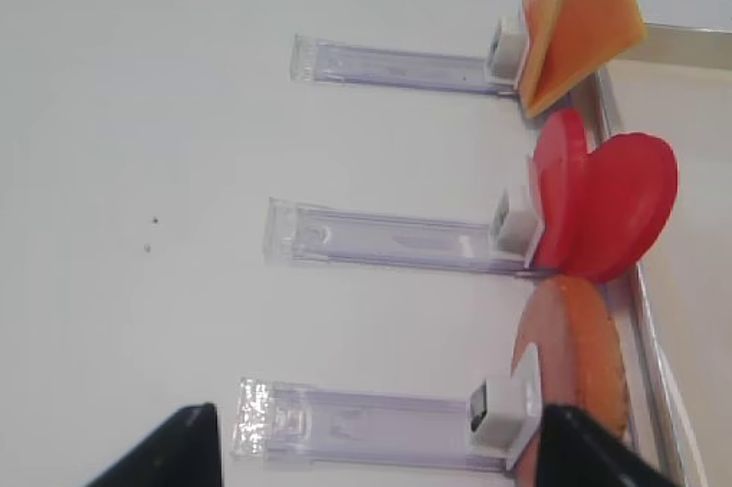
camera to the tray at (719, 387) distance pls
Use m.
about 0.365 meters
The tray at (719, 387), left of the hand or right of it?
right
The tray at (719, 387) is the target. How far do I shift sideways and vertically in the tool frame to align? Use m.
right 0.178 meters and down 0.120 meters
